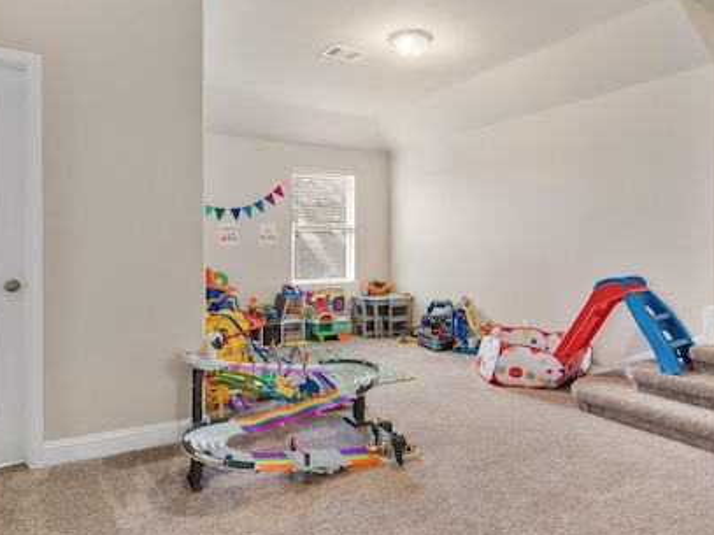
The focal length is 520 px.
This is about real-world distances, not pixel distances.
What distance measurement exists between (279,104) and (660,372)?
14.8 feet

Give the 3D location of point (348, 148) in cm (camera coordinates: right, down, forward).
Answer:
(-10, -157, 668)

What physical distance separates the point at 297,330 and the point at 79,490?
3.65 metres

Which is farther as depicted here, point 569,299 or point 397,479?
point 569,299

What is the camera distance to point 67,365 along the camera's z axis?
2.82m

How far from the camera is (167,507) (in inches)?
91.8

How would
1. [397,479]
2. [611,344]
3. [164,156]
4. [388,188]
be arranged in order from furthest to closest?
[388,188], [611,344], [164,156], [397,479]

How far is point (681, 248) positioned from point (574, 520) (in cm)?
247

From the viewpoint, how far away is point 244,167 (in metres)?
6.05

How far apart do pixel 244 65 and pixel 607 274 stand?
11.9 ft

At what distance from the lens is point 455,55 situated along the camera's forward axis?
4247 millimetres

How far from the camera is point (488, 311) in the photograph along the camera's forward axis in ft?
17.9

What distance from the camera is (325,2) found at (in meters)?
3.36

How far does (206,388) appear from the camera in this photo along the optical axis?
3.38 meters

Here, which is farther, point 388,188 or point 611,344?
point 388,188

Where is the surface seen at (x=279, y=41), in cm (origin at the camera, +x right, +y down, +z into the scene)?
(-59, -178, 402)

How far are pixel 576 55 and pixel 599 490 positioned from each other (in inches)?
127

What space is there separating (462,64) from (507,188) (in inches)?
53.4

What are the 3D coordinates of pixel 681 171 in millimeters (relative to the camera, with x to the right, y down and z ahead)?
(2410, -718, 3615)

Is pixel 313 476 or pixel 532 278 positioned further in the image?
pixel 532 278

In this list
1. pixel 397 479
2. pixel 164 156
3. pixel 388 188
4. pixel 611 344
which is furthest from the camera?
pixel 388 188

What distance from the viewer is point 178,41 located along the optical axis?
304 centimetres

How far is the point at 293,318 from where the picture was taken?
6053 millimetres
